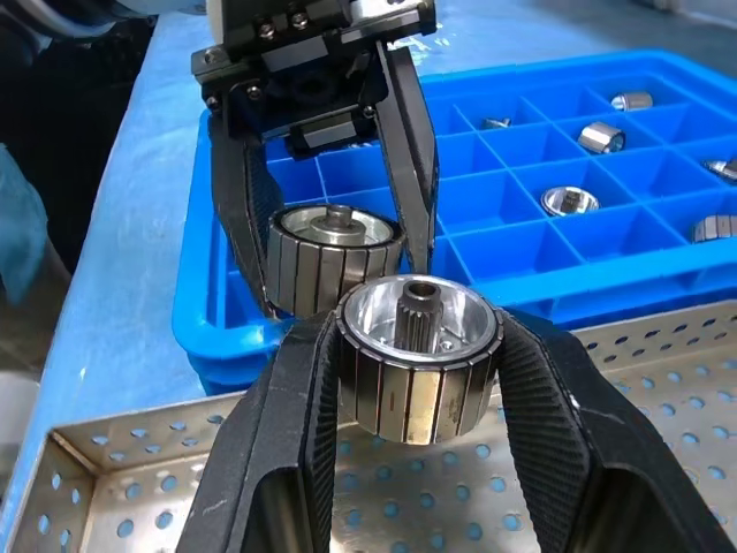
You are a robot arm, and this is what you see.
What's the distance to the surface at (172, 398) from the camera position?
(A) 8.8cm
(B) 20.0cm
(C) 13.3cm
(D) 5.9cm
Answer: B
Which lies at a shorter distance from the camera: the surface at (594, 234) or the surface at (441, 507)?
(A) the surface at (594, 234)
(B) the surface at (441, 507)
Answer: B
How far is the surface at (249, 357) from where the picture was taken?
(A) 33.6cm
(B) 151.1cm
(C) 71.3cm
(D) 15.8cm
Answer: D
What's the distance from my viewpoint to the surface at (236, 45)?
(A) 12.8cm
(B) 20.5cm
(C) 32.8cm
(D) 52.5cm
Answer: A
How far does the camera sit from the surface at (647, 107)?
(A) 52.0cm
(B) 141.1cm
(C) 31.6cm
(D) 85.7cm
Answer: C
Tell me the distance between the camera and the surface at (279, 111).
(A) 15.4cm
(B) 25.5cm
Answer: A
